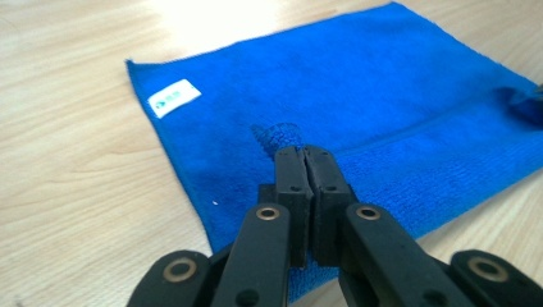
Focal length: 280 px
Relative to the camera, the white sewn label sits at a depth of 20.6 centimeters.
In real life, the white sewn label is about 3.5 centimeters long.
